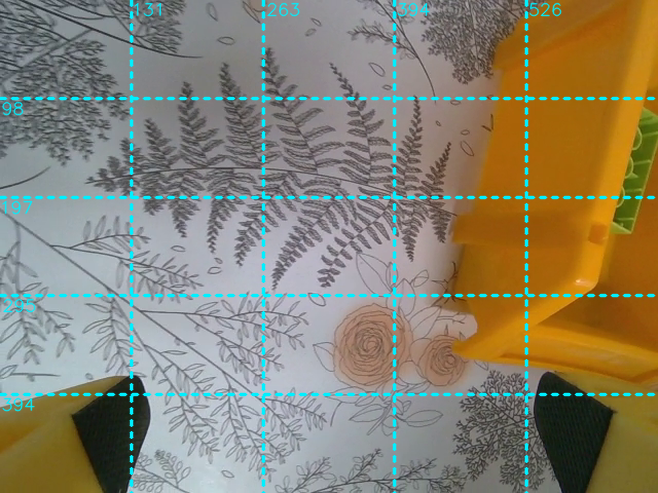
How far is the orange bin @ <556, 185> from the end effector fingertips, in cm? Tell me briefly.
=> My estimate: 11.5 centimeters.
